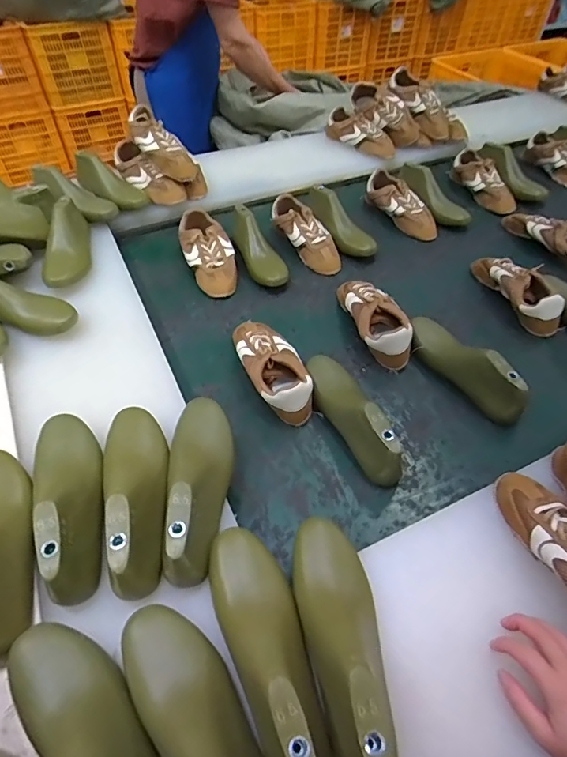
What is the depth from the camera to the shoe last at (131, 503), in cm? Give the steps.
Edge pixels: (135, 407), (135, 600)
True span across the line of sight ≈ 22.6 cm
Apparent span = 600 − 407 = 193 px
Focal length ≈ 440 px
Distance = focal length × true span / apparent span = 440 × 22.6 / 193 = 51.5 cm
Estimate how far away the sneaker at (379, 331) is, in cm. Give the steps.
Edge pixels: (346, 282), (403, 368)
True span across the line of sight ≈ 18.8 cm
Apparent span = √((403 − 346)² + (368 − 282)²) = 103 px
Distance = focal length × true span / apparent span = 440 × 18.8 / 103 = 80.3 cm
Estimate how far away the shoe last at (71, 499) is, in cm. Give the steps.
Edge pixels: (68, 414), (67, 605)
True span across the line of sight ≈ 21.9 cm
Apparent span = √((68 − 67)² + (605 − 414)²) = 191 px
Distance = focal length × true span / apparent span = 440 × 21.9 / 191 = 50.5 cm
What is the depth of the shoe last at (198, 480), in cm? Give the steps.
Edge pixels: (206, 398), (192, 587)
True span across the line of sight ≈ 22.3 cm
Apparent span = √((206 − 192)² + (587 − 398)²) = 190 px
Distance = focal length × true span / apparent span = 440 × 22.3 / 190 = 51.6 cm
